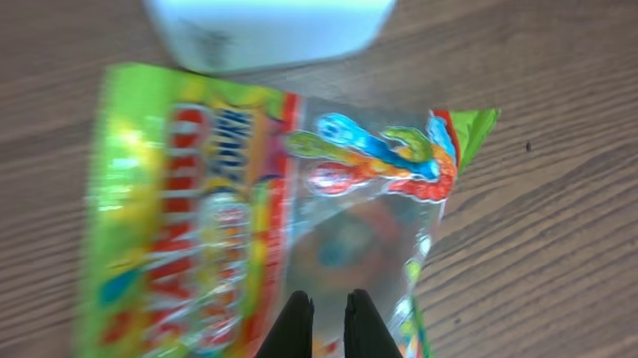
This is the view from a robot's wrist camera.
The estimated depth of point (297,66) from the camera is 191 mm.
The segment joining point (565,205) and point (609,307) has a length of 75 mm.
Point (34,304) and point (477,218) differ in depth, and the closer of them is point (34,304).
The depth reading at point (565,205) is 220 mm.
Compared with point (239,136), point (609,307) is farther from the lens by 44 mm.
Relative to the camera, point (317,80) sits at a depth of 193 mm.
